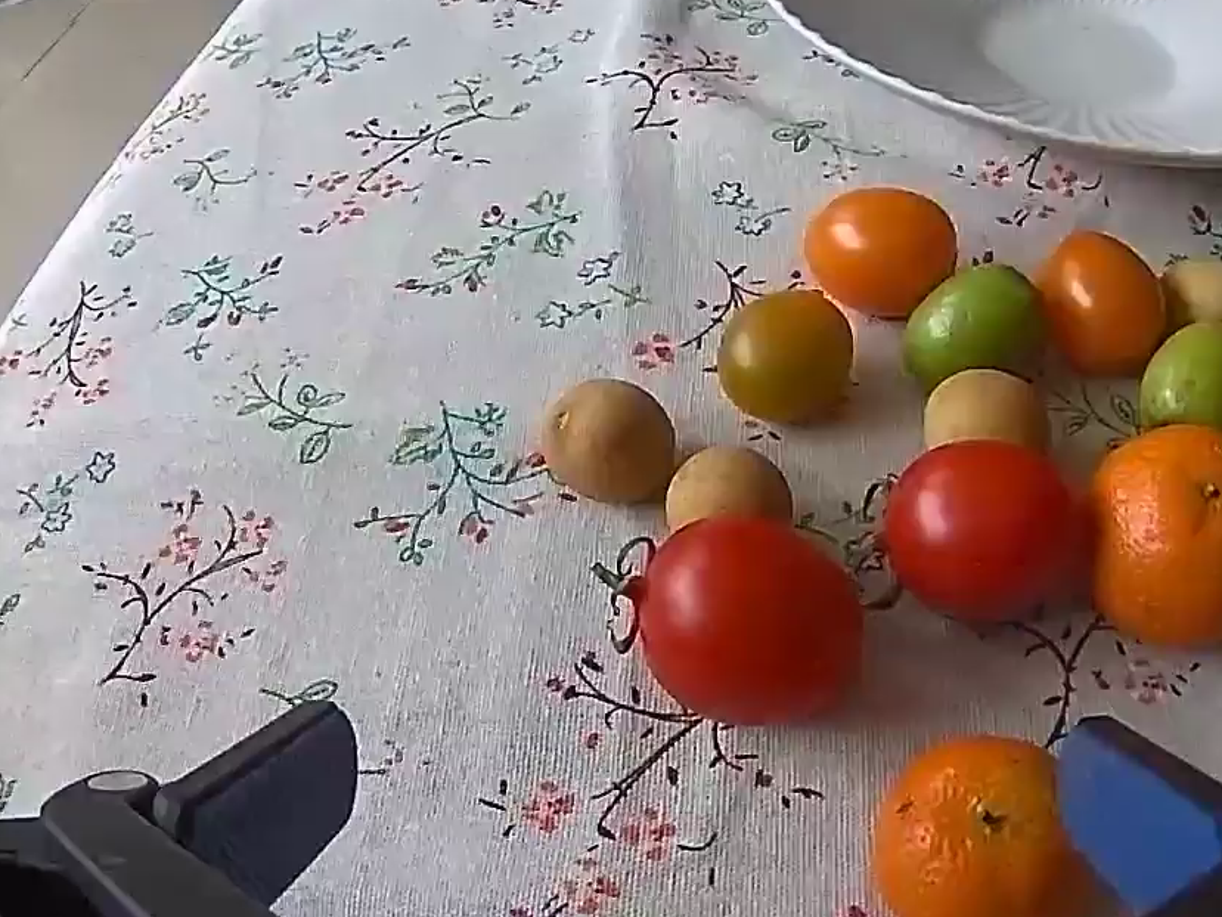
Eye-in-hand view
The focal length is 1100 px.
- Can you estimate how wide the red tomato at (744,617) actually is in cm? Answer in JSON.
- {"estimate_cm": 3.9}
